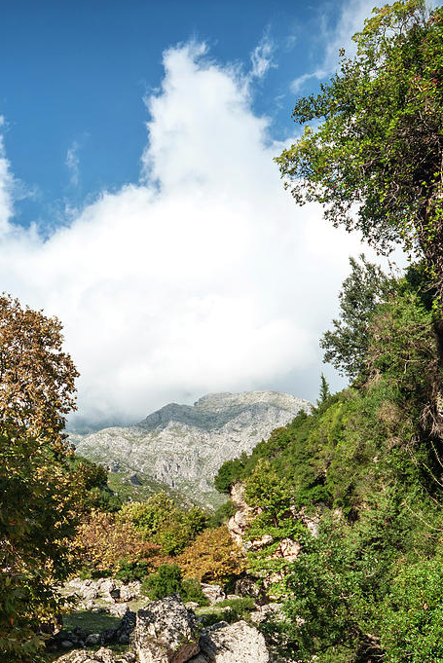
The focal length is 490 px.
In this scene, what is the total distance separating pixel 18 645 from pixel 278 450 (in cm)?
5869

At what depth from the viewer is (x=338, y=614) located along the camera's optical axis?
16.7 m

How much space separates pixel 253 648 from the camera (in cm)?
2965

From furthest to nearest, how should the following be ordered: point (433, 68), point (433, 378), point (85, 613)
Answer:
point (85, 613), point (433, 378), point (433, 68)

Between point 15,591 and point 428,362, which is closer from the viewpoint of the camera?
point 15,591

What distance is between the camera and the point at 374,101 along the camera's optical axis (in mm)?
21805

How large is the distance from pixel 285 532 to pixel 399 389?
23.6 metres

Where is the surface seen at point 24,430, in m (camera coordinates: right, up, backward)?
(-6.85, -3.48, -16.46)

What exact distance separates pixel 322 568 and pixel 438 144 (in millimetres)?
17136

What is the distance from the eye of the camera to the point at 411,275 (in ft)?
110

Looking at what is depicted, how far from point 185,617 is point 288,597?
14115mm

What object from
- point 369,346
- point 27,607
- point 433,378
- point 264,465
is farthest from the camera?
point 264,465

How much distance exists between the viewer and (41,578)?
9.58 meters

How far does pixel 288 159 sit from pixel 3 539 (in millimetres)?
20719

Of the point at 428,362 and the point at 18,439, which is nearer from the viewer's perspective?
the point at 18,439

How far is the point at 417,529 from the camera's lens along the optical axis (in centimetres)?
1808

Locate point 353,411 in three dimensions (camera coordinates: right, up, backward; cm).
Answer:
(1096, -671, -4068)

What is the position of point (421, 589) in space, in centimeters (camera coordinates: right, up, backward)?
(513, -665, -1239)

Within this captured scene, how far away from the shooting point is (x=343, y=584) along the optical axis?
16.5 metres

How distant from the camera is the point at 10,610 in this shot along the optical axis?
726cm

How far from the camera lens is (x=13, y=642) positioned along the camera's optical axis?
6.94 m

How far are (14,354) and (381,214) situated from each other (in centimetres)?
2003

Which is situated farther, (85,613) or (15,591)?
(85,613)
